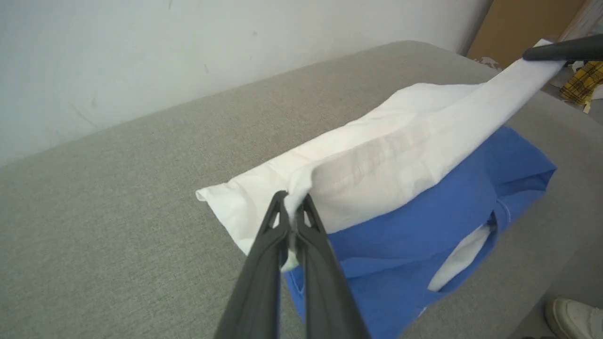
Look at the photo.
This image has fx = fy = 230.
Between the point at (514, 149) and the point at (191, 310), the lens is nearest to the point at (191, 310).
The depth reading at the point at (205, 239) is 9 in.
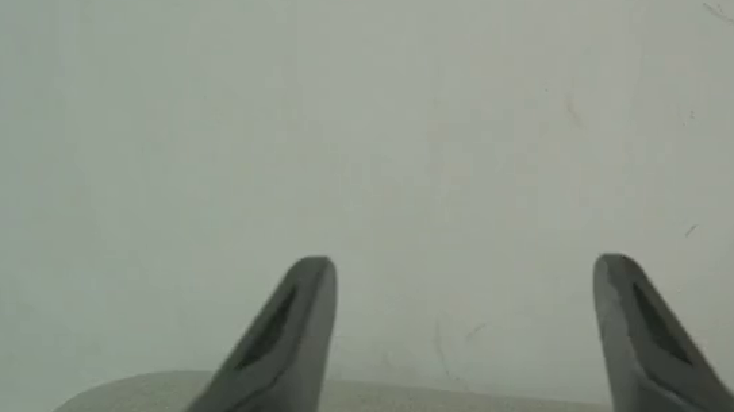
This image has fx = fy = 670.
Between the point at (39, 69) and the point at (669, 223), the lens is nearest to the point at (669, 223).
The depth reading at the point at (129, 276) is 30 in.
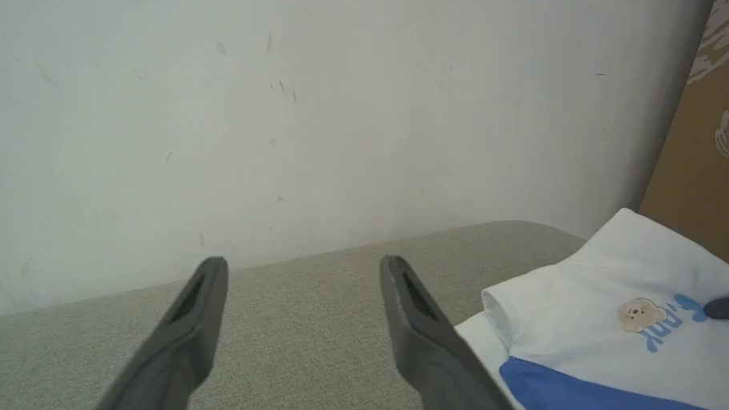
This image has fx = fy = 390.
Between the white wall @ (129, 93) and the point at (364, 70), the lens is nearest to the white wall @ (129, 93).
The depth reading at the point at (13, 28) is 14 in.
